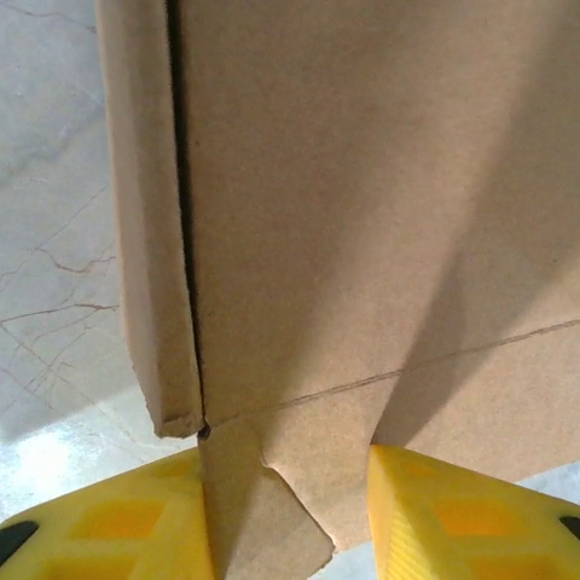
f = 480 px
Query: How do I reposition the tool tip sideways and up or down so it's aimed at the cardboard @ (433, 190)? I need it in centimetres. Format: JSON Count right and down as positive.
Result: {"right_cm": 2.5, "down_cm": -5.1}
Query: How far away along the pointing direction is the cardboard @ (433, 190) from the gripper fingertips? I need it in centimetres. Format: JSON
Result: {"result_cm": 1.7}
